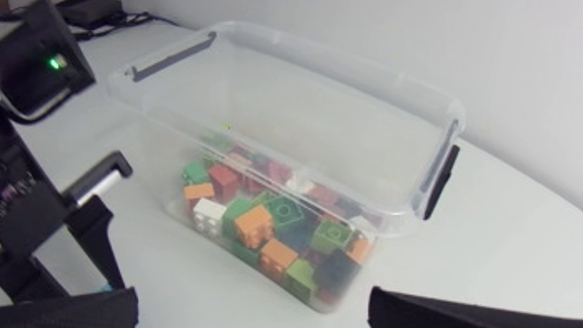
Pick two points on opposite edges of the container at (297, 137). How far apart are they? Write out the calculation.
True size ≈ 22.8 cm
Opposite edges: (208, 238), (331, 50)
Apparent size = √((331 − 208)² + (238 − 50)²) = 225 px
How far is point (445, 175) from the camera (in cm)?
25.8
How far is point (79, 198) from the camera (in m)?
0.24
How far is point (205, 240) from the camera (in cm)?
40.6
